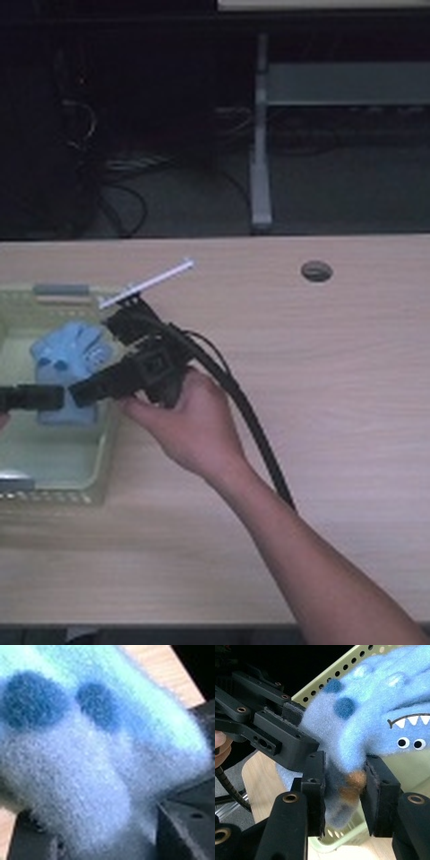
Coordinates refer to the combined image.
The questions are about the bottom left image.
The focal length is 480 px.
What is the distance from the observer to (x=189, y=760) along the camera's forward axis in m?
0.105

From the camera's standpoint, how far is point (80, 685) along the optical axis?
0.092m

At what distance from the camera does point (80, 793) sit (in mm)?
78

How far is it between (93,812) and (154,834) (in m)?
0.017

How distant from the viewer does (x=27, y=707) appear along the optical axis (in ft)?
0.258

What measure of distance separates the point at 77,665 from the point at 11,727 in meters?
0.022

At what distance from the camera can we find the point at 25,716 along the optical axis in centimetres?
7.8

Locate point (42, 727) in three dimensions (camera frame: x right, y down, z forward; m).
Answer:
(-0.011, -0.004, 0.078)

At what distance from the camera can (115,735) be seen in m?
0.093

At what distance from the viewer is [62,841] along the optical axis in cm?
7.8

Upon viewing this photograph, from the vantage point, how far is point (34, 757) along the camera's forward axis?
0.252 feet

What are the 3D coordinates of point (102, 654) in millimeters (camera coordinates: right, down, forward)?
(-1, -19, 96)

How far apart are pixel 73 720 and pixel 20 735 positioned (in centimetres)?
1.0

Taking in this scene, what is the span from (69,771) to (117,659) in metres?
0.030

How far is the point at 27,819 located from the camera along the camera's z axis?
0.081 m

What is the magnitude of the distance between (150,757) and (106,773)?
19mm

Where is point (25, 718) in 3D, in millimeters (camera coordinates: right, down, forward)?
(-14, -5, 78)
